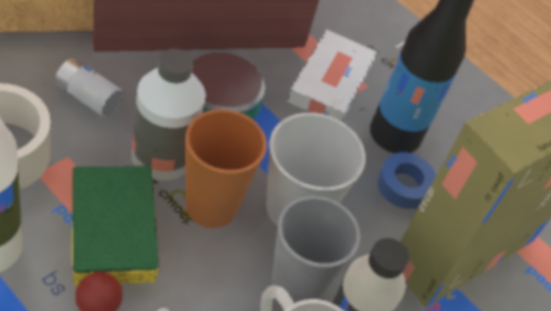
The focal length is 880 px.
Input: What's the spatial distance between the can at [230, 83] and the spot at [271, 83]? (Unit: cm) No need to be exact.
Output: Approx. 7 cm
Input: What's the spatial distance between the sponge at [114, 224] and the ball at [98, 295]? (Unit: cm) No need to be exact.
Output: Approx. 8 cm
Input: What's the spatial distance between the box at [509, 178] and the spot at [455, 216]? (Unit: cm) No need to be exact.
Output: Approx. 8 cm
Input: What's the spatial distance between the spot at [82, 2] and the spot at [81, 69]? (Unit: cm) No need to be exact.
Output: Approx. 8 cm
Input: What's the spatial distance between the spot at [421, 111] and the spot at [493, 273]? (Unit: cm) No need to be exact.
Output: Approx. 18 cm
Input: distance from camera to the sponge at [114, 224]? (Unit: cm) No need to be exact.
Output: Approx. 79 cm
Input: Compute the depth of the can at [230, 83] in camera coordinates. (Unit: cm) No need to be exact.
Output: Approx. 91 cm
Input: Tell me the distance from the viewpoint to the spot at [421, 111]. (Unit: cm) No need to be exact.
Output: Approx. 88 cm
